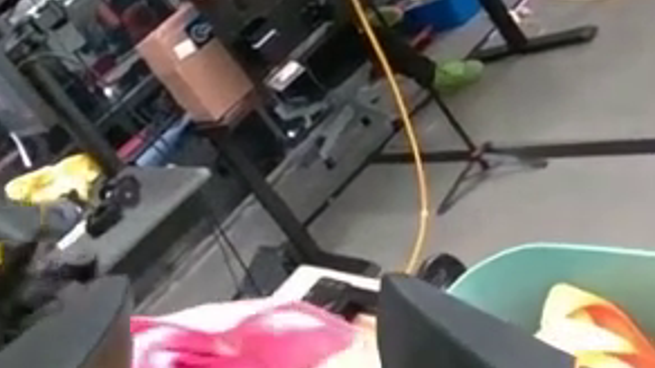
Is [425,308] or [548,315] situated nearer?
[425,308]

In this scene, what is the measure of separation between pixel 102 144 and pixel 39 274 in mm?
1080

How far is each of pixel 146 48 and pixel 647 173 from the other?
5.383ft

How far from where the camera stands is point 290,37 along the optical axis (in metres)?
2.480

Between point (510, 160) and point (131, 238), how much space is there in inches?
77.56

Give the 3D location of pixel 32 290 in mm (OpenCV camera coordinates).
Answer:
(-195, 71, 457)

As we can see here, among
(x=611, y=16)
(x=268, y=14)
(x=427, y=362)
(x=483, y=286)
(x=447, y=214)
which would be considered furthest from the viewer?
(x=611, y=16)

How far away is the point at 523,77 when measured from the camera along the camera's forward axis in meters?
3.311

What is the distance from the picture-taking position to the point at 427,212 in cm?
285.2

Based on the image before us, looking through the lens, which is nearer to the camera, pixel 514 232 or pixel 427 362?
pixel 427 362

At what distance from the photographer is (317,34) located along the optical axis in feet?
8.397

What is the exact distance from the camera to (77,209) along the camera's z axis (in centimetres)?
135.5

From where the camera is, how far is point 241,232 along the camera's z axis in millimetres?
3494

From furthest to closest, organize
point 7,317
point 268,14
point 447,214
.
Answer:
1. point 447,214
2. point 268,14
3. point 7,317

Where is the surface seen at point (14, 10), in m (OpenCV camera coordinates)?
(-1.484, -0.831, 3.260)

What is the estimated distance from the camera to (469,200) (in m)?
2.729

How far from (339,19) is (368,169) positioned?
105.9 cm

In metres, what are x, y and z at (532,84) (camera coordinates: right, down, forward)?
(0.821, -0.412, 3.181)

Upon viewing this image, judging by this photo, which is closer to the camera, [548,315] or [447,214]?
[548,315]

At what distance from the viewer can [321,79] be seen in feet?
9.050

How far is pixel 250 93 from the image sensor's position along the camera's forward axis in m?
2.506

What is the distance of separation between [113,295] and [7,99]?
3.743 feet
